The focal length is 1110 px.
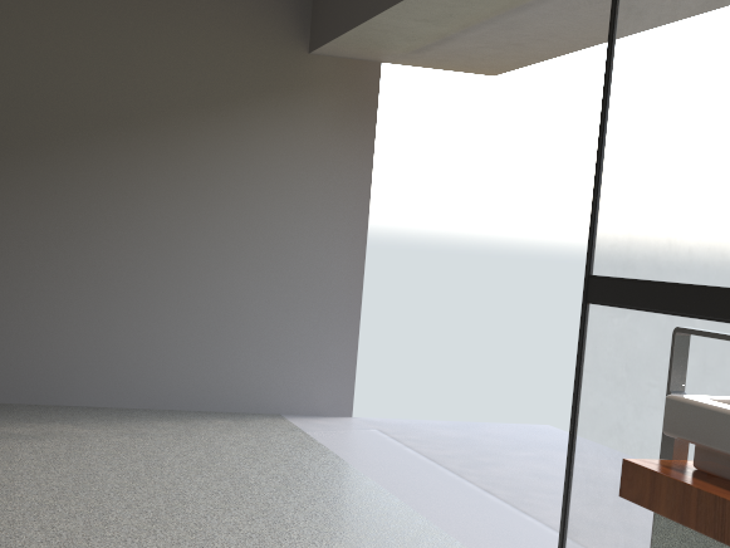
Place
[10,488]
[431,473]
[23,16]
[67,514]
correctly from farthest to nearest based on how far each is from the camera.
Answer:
[23,16] → [431,473] → [10,488] → [67,514]

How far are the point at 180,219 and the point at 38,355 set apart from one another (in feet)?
3.98

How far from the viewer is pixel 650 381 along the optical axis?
18.8ft

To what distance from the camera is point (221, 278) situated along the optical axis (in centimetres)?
703

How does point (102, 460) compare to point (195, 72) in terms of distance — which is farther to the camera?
point (195, 72)

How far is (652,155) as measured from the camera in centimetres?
597

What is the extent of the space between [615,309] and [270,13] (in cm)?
283

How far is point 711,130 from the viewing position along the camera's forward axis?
18.3 feet

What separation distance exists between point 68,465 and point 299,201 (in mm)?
2673

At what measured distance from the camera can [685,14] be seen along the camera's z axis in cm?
977

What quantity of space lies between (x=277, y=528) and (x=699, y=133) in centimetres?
293

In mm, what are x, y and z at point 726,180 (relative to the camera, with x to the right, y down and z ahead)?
(1720, -442, 5490)

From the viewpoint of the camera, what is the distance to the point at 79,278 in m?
6.75

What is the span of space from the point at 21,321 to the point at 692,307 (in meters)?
4.61

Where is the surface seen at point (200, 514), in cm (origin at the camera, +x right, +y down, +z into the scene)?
(-66, 96, 439)

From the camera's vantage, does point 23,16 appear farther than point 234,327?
No

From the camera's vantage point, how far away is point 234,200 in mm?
7030

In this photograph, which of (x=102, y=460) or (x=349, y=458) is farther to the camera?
(x=349, y=458)

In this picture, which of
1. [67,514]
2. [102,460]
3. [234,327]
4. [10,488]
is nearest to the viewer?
[67,514]

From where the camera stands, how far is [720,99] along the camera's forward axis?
560 cm

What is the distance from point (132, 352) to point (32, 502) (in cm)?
258

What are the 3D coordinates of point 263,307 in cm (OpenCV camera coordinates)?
(-65, 21, 712)

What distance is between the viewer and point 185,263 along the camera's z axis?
6.95m
